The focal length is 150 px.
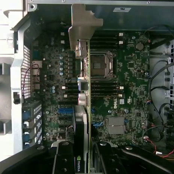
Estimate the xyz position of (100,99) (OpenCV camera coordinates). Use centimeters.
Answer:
(3.4, 3.3, 39.4)

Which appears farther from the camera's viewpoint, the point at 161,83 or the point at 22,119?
the point at 161,83

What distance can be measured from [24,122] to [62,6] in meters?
0.217

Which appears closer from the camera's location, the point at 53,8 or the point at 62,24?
the point at 53,8

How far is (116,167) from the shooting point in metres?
0.078

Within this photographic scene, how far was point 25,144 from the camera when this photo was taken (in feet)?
0.857

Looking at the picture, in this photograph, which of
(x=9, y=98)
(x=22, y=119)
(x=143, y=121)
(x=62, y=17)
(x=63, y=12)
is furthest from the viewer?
(x=143, y=121)

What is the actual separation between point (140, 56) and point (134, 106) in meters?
0.134

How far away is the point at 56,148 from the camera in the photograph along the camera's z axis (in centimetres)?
10.3

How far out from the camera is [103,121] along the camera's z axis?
39.6 cm

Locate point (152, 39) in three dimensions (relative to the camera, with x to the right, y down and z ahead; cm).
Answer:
(17.8, -13.1, 41.8)

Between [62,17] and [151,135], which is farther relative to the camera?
[151,135]

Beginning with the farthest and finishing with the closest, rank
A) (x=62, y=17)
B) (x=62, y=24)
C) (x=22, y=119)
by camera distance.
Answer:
(x=62, y=24) → (x=62, y=17) → (x=22, y=119)

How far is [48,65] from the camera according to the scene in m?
0.372

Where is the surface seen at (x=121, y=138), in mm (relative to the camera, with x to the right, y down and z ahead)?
(93, 141, 404)

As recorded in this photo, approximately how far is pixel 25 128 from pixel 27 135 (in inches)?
0.53

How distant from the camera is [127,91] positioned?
402 mm

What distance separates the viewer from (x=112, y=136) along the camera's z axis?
401 millimetres

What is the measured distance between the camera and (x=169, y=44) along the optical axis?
1.393ft

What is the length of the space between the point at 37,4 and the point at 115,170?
24.9cm

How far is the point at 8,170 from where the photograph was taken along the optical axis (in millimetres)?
71

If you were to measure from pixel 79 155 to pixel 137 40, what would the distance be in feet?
1.170

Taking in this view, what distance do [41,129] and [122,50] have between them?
0.973ft
